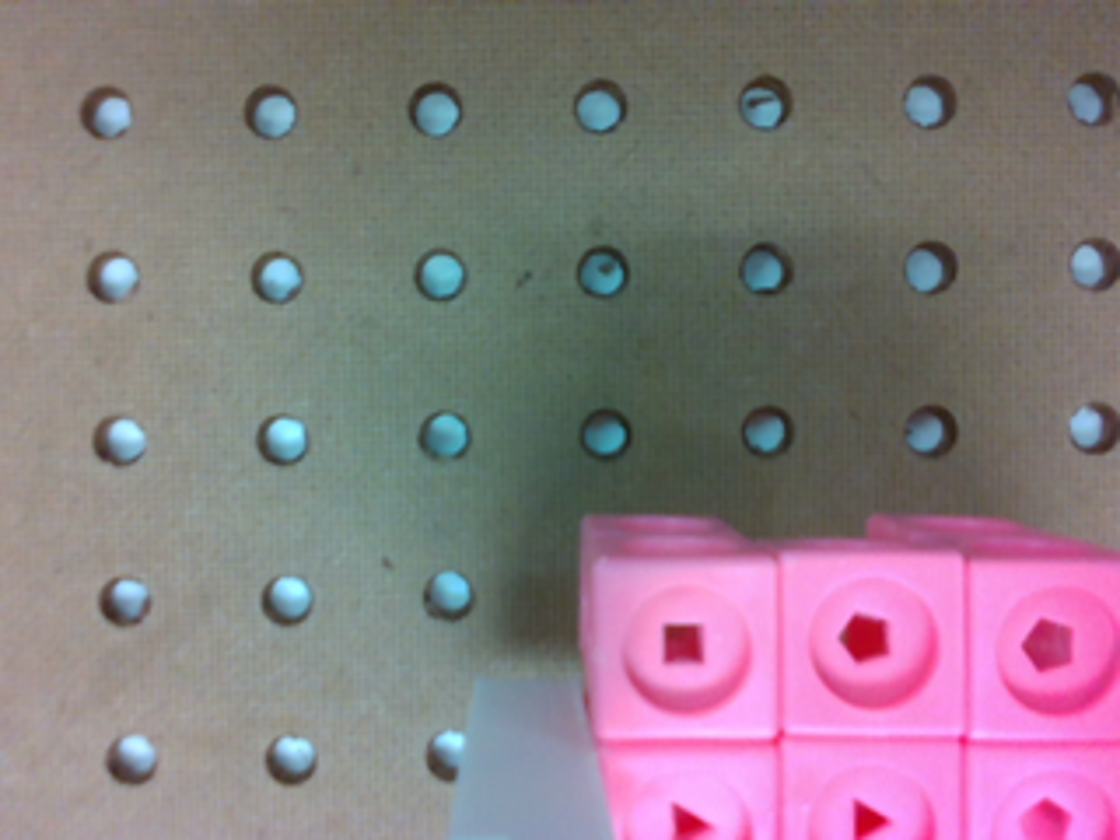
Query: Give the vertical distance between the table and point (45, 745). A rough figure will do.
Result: 0 mm.
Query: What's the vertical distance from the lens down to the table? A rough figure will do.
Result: 168 mm.
